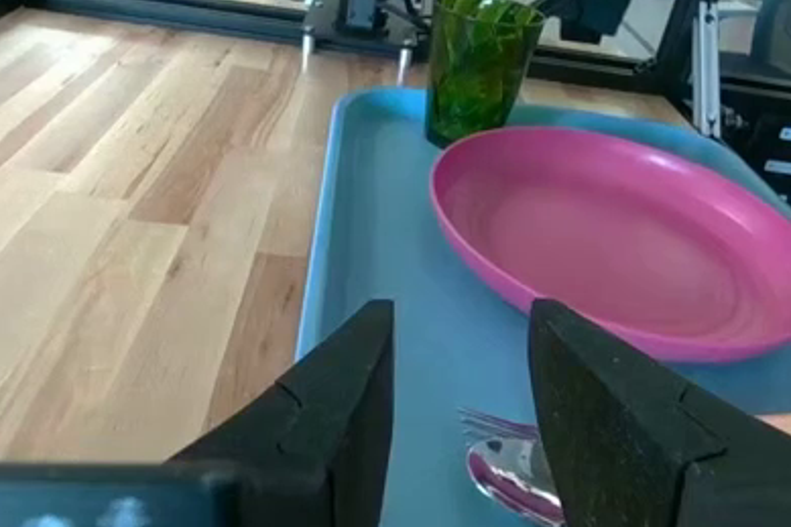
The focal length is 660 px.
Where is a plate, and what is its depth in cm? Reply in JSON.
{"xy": [592, 222], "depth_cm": 46.8}
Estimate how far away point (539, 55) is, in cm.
80.0
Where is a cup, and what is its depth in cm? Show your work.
Location: (489, 27)
Edge pixels: (429, 67), (522, 77)
Span in the image = √((522 − 429)² + (77 − 67)²) = 94 px
True span ≈ 7.4 cm
Depth = focal length × true span ÷ span in the image = 660 × 7.4 ÷ 94 = 52.0 cm
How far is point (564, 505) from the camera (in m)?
0.090
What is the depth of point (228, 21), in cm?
73.1
